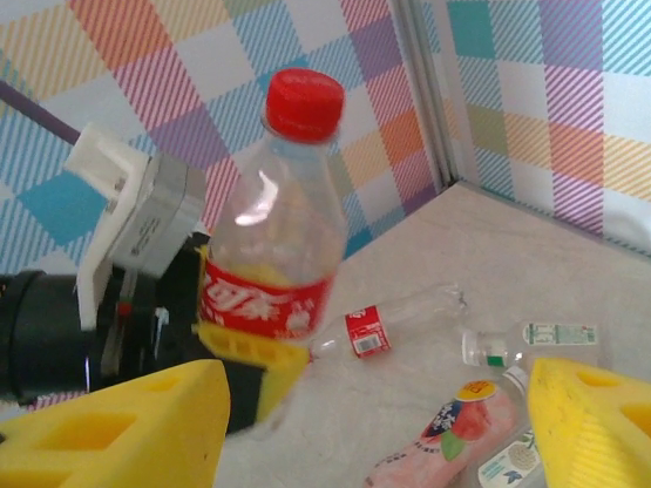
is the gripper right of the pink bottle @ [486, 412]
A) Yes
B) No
B
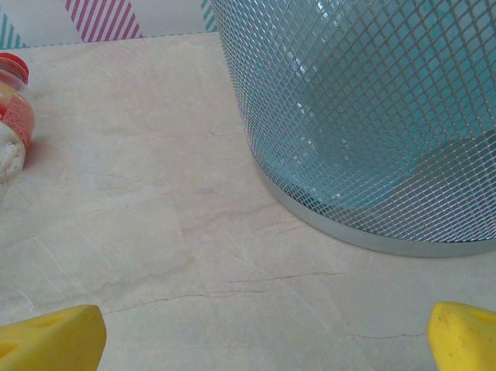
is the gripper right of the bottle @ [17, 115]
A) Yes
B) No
A
